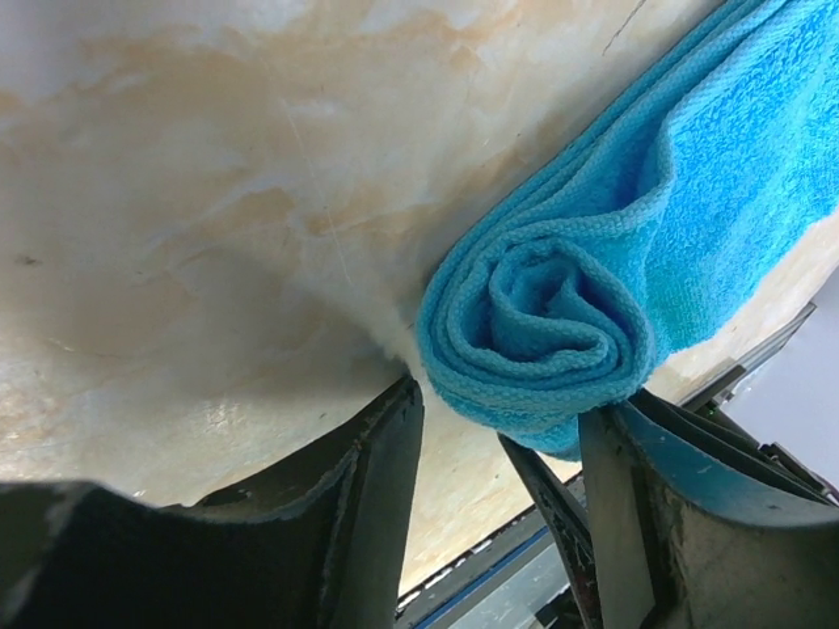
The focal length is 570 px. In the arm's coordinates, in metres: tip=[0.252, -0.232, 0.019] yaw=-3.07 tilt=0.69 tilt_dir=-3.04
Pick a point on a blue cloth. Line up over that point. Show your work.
Blue cloth: pixel (623, 252)
Going straight down, the gripper lands at: (460, 351)
Offset right in the picture ≈ 0.029 m
Offset up in the picture ≈ 0.039 m
Picture right, in the arm's axes = (cos(yaw), sin(yaw)) = (cos(-3.07), sin(-3.07)) = (-0.997, -0.072)
Picture up, in the arm's axes = (-sin(yaw), cos(yaw)) = (0.072, -0.997)
Move = offset right * picture right + offset up * picture up = 0.029 * (-0.997, -0.072) + 0.039 * (0.072, -0.997) = (-0.026, -0.041) m
Target = tip + move = (0.252, -0.232) + (-0.026, -0.041) = (0.226, -0.273) m
Length of the move = sqrt((-0.026)^2 + (-0.041)^2) = 0.049 m
Lined up to begin with (within 0.02 m)? 0.049 >= 0.02, so no
